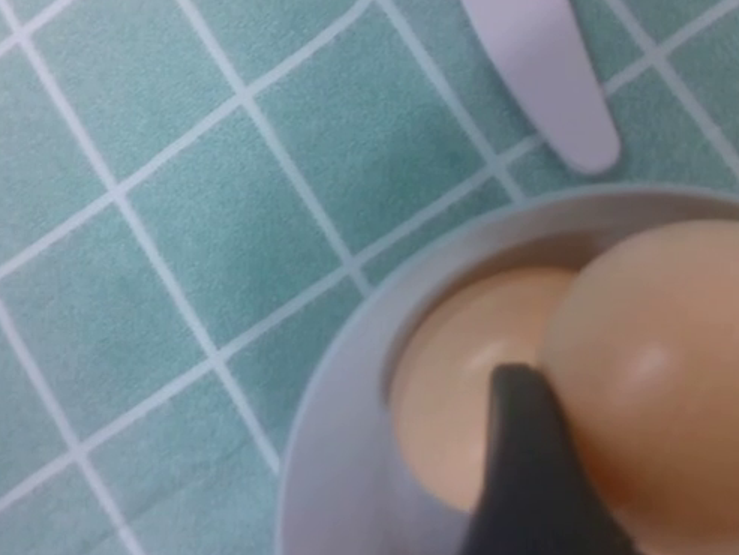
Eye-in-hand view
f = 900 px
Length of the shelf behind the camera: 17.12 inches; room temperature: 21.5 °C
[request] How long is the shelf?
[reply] 17.12 inches
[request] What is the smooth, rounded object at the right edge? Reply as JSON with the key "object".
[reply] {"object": "egg"}
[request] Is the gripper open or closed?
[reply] Can't tell from this view
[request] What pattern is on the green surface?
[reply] A grid of white lines
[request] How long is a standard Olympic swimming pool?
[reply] A standard Olympic swimming pool is 50 metres long.
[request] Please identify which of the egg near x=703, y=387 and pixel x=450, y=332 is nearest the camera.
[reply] The egg near x=703, y=387.
